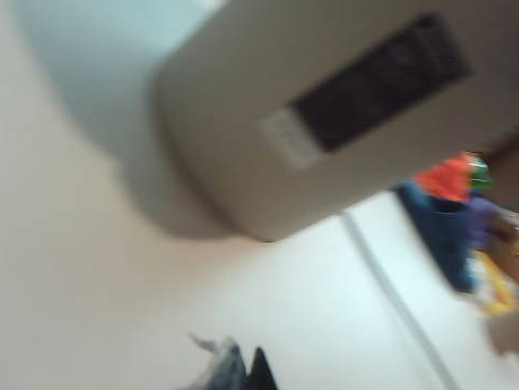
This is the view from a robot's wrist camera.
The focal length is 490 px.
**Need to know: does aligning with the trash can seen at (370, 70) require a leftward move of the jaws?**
No

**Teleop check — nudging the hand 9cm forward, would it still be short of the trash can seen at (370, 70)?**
Yes

